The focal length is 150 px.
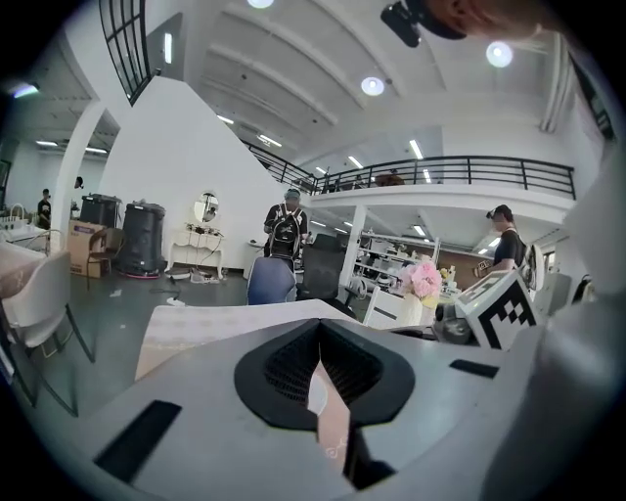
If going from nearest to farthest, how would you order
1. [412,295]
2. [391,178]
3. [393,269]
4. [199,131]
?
[412,295] < [199,131] < [393,269] < [391,178]

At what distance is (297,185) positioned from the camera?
5086mm

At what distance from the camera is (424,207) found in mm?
2729

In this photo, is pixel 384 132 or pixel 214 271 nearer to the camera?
pixel 214 271

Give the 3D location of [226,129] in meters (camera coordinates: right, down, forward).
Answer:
(-1.642, -2.200, 2.060)

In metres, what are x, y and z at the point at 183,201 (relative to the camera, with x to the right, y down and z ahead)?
(-2.174, -0.778, 1.907)

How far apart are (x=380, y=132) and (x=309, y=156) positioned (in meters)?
3.190

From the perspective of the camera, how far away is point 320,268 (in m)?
1.516

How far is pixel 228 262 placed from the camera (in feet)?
8.619

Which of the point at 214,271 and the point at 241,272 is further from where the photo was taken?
the point at 241,272

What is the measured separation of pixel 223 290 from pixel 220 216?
1.341 meters

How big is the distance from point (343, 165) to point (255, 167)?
17.342 feet

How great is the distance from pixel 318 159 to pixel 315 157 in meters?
0.153

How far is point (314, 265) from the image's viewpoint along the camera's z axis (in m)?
1.490

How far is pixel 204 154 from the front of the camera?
1.951 m

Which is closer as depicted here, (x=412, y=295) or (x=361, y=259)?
(x=412, y=295)

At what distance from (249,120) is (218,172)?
483.7cm

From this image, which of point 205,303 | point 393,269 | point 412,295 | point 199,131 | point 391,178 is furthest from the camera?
point 391,178

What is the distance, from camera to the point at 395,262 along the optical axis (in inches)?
131.70

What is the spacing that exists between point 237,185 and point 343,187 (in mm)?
3624

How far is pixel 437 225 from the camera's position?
384.2cm

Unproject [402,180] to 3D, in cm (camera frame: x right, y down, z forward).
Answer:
(232.2, -179.9, 340.2)

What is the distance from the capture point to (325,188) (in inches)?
207.63
